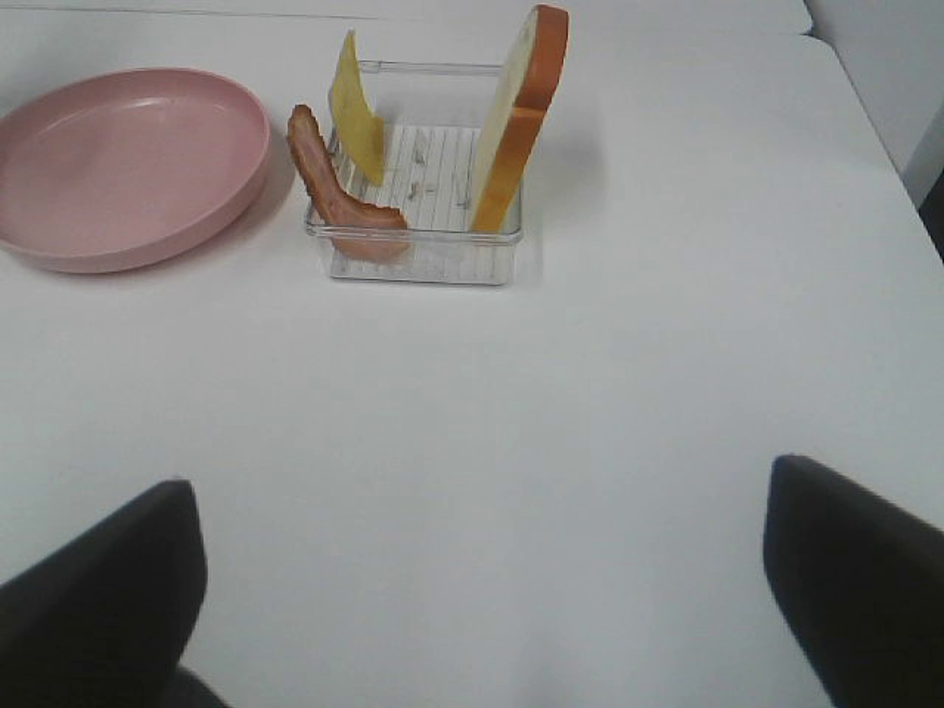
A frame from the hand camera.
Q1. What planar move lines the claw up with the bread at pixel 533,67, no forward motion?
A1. Right by 1.6 inches / up by 2.4 inches.

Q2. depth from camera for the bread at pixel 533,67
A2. 16.4 inches.

